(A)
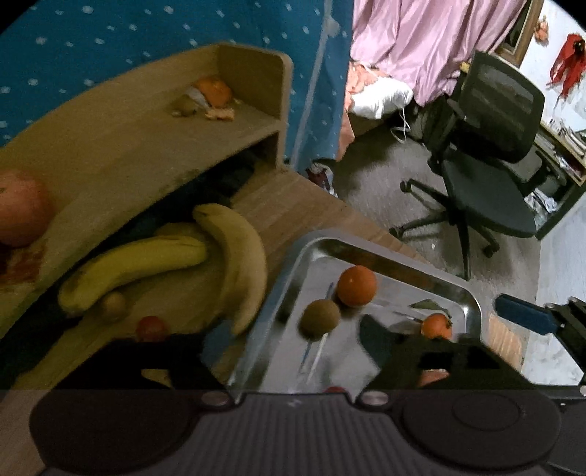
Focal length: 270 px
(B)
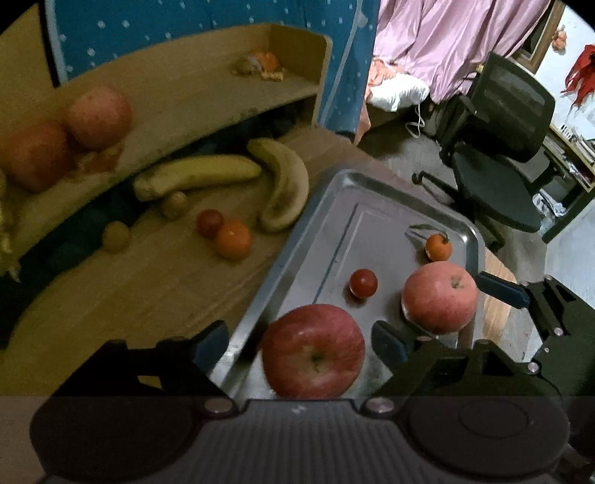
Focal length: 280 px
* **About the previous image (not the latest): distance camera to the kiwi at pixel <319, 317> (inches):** 7.8
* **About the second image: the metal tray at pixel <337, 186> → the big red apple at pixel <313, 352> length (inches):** 7.8
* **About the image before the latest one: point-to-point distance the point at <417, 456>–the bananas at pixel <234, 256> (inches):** 7.5
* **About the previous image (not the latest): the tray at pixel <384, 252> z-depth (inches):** 9.7
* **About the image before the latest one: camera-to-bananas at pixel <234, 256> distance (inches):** 8.3
